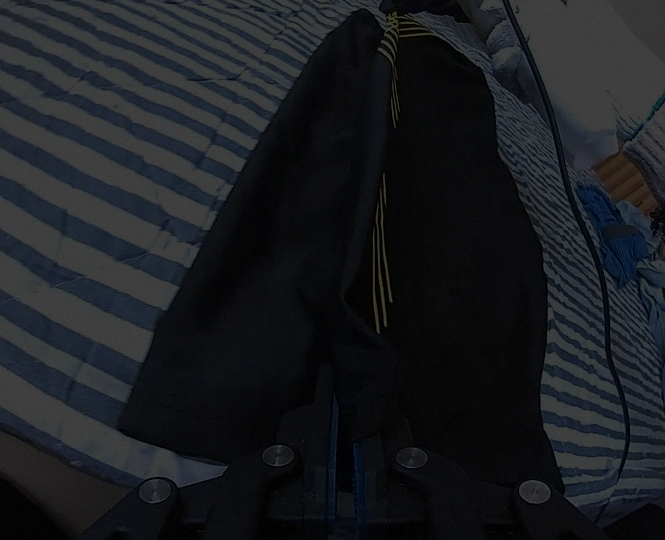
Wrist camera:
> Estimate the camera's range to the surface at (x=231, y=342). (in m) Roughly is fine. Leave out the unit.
0.15
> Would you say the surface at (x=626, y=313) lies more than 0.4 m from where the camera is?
yes
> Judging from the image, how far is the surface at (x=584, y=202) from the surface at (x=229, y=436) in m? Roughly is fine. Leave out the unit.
0.77
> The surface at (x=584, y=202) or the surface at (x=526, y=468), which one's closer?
surface at (x=526, y=468)
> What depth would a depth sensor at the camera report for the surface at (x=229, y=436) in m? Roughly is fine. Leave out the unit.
0.14
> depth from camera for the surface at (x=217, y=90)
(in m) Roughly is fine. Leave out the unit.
0.25
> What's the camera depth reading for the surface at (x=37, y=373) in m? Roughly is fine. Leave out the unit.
0.11
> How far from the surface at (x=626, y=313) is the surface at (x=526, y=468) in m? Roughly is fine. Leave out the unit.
0.53
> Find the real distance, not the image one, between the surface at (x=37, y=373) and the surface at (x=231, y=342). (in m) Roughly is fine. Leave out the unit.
0.08
